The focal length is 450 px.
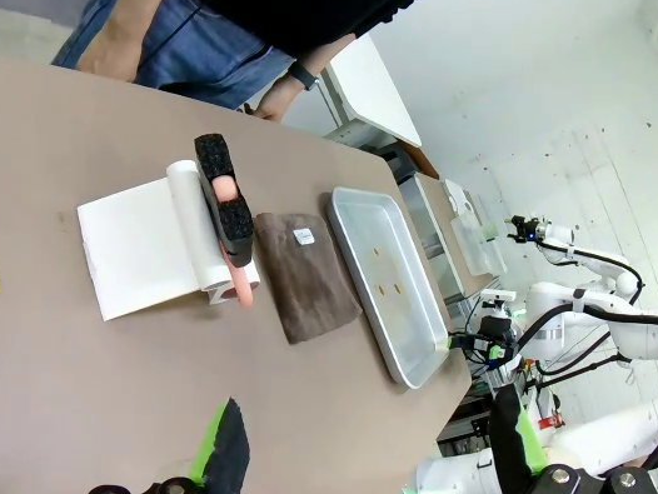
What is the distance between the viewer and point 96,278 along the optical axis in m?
0.341

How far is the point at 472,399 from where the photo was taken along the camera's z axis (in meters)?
2.211

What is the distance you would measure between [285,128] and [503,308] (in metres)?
0.598

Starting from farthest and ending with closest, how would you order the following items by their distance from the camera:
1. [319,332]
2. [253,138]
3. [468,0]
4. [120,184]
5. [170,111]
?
[468,0] > [253,138] > [319,332] > [170,111] > [120,184]

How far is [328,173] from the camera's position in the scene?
810 millimetres

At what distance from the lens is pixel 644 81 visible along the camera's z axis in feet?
9.086

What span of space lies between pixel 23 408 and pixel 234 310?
0.255 meters

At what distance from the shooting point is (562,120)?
314.8 cm

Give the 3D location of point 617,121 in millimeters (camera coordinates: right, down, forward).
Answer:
(2215, -980, 2922)

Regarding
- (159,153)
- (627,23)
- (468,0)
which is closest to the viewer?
(159,153)

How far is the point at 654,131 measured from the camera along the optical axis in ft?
9.102

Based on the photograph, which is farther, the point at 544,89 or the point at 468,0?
the point at 544,89

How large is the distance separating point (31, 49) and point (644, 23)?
13.150 ft

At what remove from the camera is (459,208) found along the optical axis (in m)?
2.392

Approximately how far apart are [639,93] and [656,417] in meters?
3.177

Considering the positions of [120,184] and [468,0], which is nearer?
[120,184]

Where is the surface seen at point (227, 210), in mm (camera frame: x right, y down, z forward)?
(-69, -25, 302)

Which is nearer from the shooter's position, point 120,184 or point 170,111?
point 120,184

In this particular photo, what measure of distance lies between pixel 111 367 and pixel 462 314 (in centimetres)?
176.5

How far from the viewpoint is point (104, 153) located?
1.319 ft

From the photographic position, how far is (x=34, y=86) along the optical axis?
349mm

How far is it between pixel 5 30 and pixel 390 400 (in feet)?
5.474

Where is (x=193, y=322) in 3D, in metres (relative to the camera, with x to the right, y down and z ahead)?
(-0.130, 0.071, 0.419)
